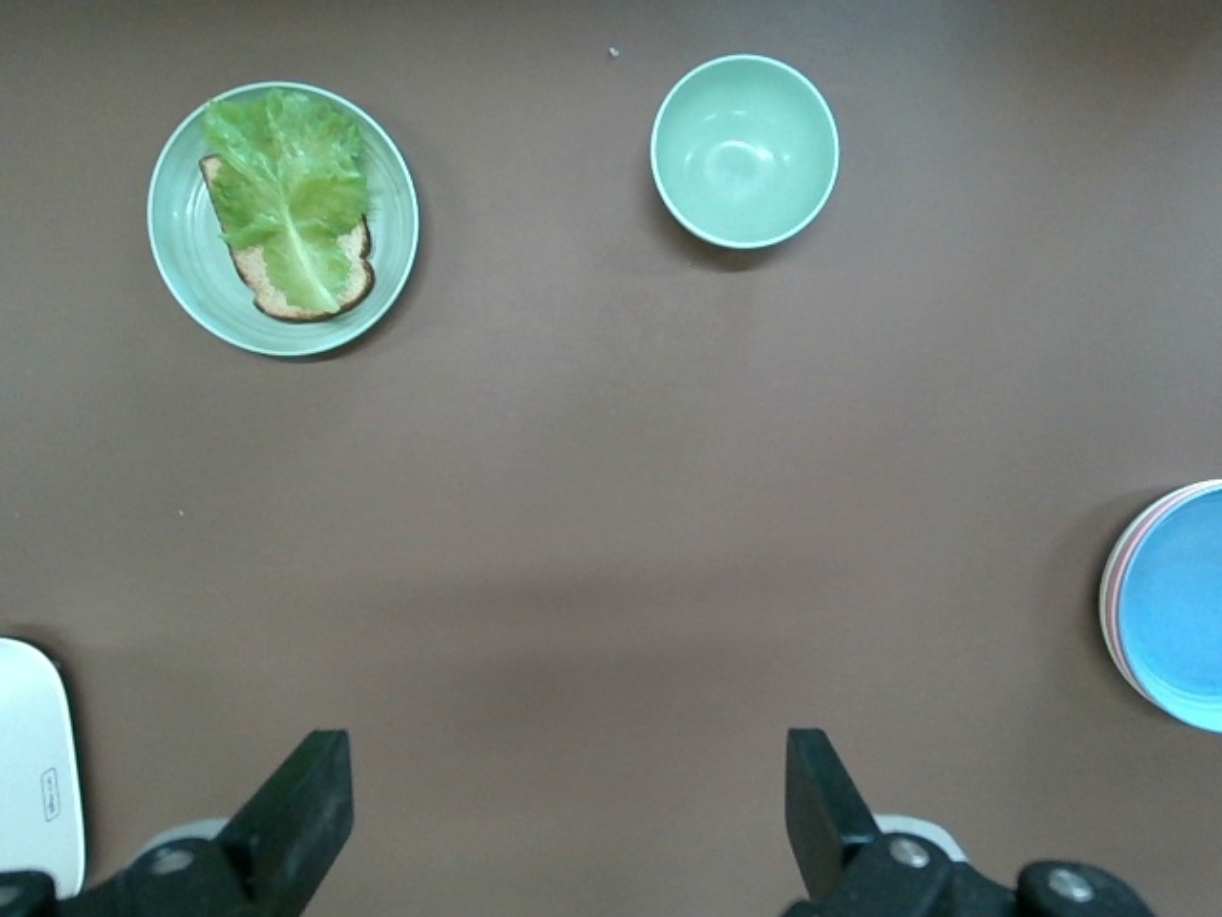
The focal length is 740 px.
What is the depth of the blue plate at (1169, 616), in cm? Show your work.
Actual size ≈ 15.7 cm
Edge pixels: (1170, 512), (1170, 711)
Size in pixels = 711 − 512 = 199 px
Depth = focal length × actual size / size in pixels = 740 × 15.7 / 199 = 58.4 cm
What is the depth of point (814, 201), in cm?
53.7
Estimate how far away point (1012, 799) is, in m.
0.62
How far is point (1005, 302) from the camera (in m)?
0.59
